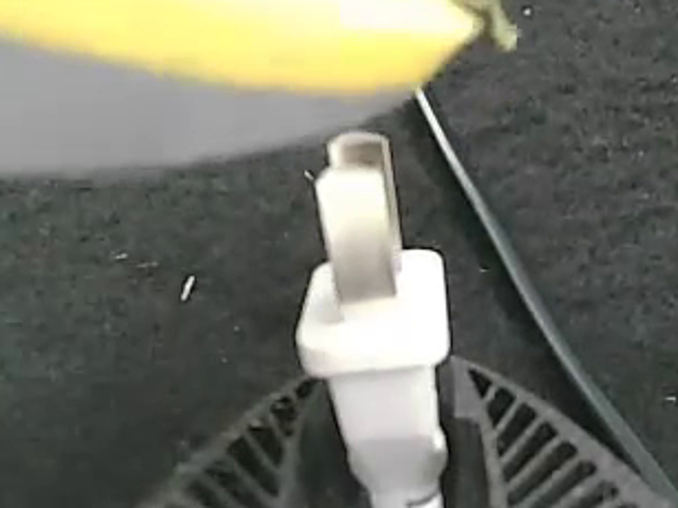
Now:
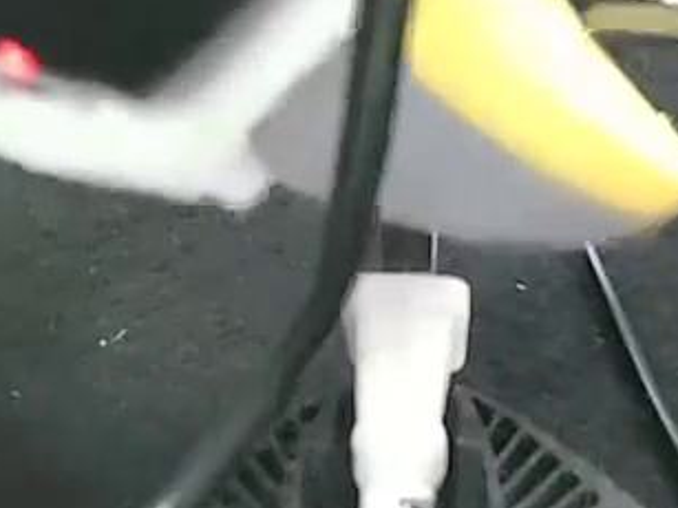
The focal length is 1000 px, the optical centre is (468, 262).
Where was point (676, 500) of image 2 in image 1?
hidden
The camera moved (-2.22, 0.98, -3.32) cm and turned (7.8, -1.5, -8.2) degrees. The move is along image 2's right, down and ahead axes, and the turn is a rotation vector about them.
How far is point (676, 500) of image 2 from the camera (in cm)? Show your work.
In image 1: hidden, so can't triangulate
Depth ≈ 19.4 cm
